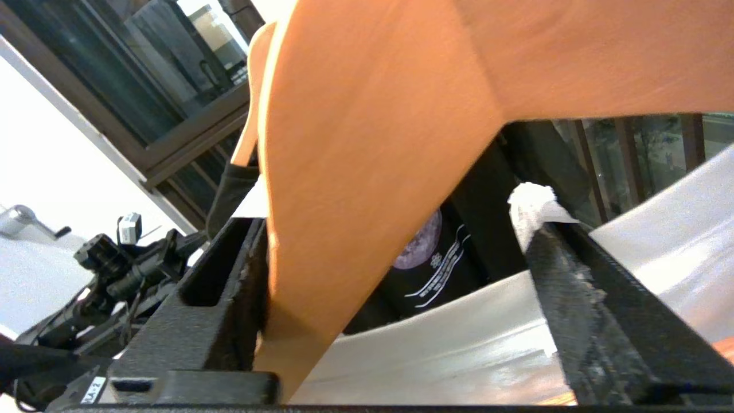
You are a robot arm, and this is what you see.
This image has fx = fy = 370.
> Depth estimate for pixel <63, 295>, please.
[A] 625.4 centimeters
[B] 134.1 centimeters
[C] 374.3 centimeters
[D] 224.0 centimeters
B
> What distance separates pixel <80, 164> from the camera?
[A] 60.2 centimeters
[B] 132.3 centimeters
B
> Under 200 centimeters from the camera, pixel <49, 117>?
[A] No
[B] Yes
B
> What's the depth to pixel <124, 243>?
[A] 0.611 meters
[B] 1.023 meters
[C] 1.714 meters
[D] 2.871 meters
A
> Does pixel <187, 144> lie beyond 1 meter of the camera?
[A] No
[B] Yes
B
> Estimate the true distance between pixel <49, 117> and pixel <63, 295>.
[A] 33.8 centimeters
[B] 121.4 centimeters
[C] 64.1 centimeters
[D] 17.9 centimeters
C
